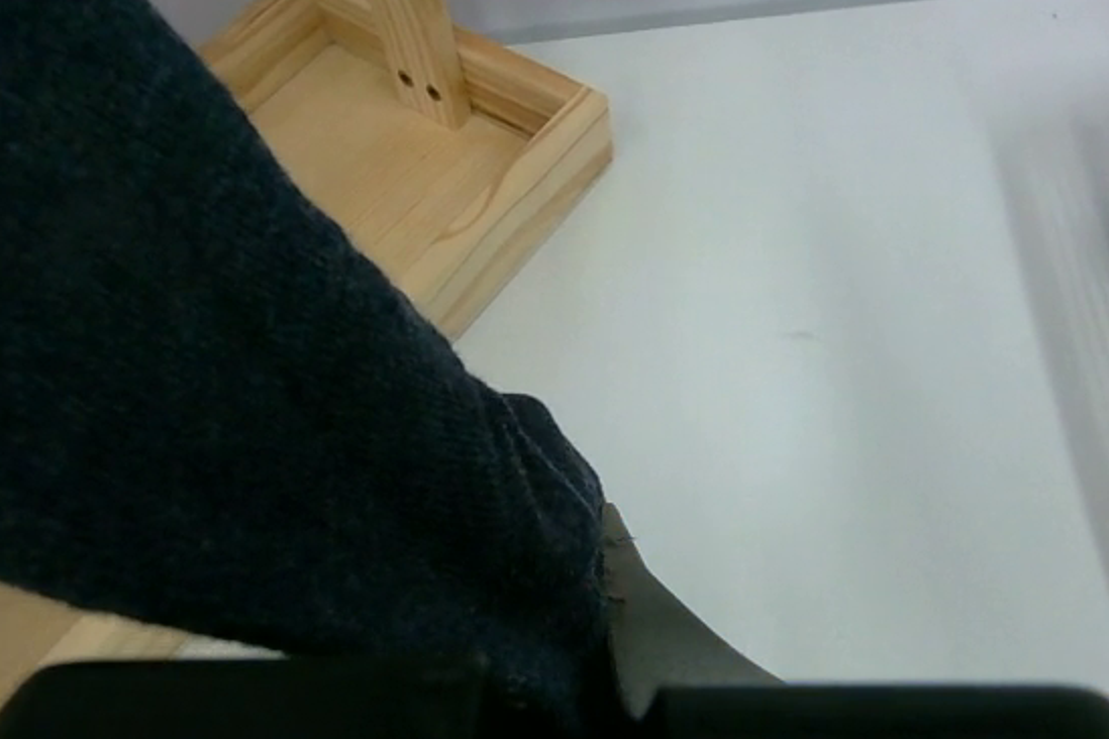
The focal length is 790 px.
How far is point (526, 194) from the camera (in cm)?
40.7
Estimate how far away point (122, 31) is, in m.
0.057
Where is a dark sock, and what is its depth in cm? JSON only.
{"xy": [186, 342], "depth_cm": 5.8}
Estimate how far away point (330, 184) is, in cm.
47.3
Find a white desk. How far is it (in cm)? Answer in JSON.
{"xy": [831, 342], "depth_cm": 40.5}
